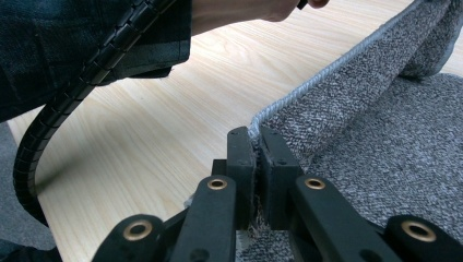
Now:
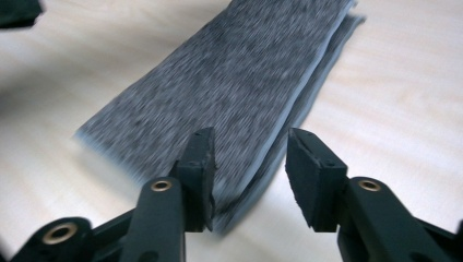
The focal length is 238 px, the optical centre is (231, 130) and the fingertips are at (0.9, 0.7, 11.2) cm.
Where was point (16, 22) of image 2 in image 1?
[155, 70]
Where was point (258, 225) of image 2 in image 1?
out of view
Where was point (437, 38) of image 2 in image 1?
out of view
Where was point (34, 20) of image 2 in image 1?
[171, 68]
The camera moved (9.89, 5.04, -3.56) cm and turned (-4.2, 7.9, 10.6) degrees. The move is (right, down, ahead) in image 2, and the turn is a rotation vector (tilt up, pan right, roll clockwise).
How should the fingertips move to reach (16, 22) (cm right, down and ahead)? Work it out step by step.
In image 1: (155, 70)
Lens distortion: small
With the camera's turn undone = (155, 70) rotated by (4.2, -7.9, -10.6) degrees = (103, 66)
Disparity in x = 103 − 16 = 87 px
Pixels from centre = 103 − 231 = -128 px
Depth = (focal length × move right − pixels from centre × move ahead) / disparity = (238 × 9.89 − (-128) × (-3.56)) / 87 = (2353.82 − 455.68) / 87 = 1898.14 / 87 = 21.8 cm
Right of the camera ≈ -19.7 cm
Down from the camera ≈ -10.0 cm
Offset = (right, down, depth) − fingertips = (-19.7, -10.0, 21.8) − (0.9, 0.7, 11.2) = (-20.6, -10.7, 10.6) cm
Would the fingertips close on that exact spot? no
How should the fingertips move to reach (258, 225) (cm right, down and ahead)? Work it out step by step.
In image 1: out of view, so can't triangulate
Depth ≈ 14.2 cm
Right of the camera = (x − centre x) × depth / focal length = (258 − 231) × 14.2 / 238 = 1.6 cm
Down from the camera = (y − centre y) × depth / focal length = (225 − 130) × 14.2 / 238 = 5.7 cm
Offset = (right, down, depth) − fingertips = (1.6, 5.7, 14.2) − (0.9, 0.7, 11.2) = (0.7, 5.0, 3.0) cm
Would the fingertips close on that exact spot? no
